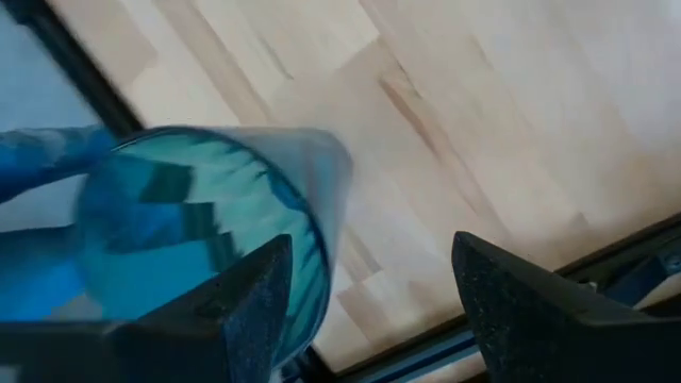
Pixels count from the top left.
Tell me the distance between the point at x=242, y=323 and the point at x=526, y=143. I need it in inches. Roughly is fine. Digits only.
=> 9
Tell me the distance between the point at x=616, y=226 and the point at x=484, y=298. I need it in inches. Roughly is fine. Digits only.
=> 8
Tell me the distance between the point at x=281, y=65 and the point at x=62, y=17. I need it in inches. Roughly is fine. Digits only.
=> 8
